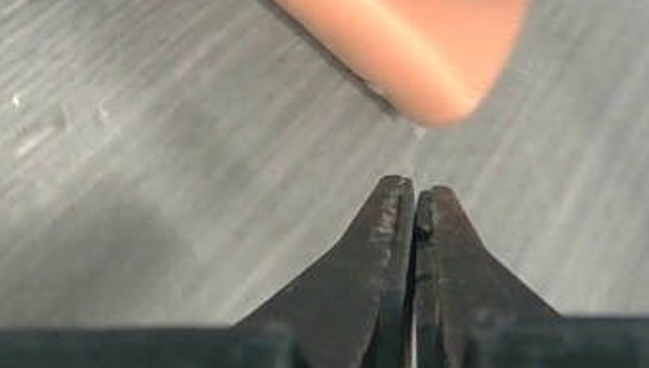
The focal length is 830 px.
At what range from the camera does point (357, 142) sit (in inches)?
8.65

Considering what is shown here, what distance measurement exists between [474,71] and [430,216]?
3.91 inches

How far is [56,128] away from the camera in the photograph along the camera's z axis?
17.1 cm

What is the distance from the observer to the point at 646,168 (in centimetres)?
31.1

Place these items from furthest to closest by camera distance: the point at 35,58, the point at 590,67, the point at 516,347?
the point at 590,67
the point at 35,58
the point at 516,347

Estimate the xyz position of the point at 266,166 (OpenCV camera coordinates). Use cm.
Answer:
(-1.3, -0.4, 20.1)

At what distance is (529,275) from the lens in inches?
10.29

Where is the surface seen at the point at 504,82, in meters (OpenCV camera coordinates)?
(0.059, -0.033, 0.260)

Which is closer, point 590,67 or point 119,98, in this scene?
point 119,98

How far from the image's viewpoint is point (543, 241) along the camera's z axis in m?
0.267

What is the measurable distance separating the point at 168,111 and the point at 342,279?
0.323ft

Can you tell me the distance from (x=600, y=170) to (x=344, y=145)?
121 mm

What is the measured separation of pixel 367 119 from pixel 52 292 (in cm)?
9.1

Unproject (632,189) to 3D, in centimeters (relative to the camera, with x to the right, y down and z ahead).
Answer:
(11.8, 0.3, 30.4)

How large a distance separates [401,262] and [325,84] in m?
0.116

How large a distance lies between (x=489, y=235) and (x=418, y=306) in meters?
0.164

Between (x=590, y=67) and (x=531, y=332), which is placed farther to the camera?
(x=590, y=67)

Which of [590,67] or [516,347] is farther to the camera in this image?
[590,67]

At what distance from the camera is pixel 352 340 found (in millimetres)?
79

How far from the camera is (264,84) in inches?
7.95

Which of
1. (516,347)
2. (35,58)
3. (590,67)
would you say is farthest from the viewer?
(590,67)

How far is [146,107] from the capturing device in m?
0.183

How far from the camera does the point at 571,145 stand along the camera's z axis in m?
0.281
